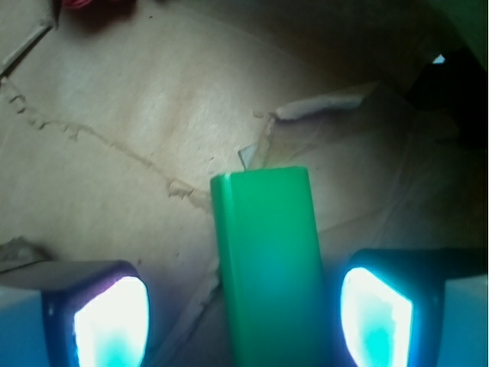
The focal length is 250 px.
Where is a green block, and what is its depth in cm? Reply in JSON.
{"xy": [263, 210], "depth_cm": 7.2}
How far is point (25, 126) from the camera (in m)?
0.089
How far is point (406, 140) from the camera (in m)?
0.094
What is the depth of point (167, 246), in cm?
8.8
